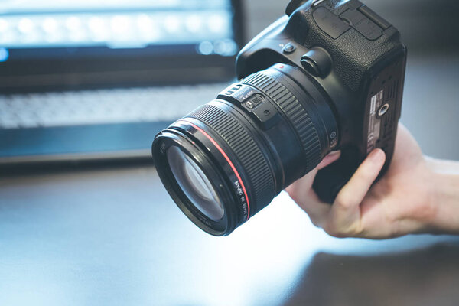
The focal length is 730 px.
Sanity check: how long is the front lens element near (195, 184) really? approximately 5.4 centimeters
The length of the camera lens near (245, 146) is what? approximately 10.9 centimeters
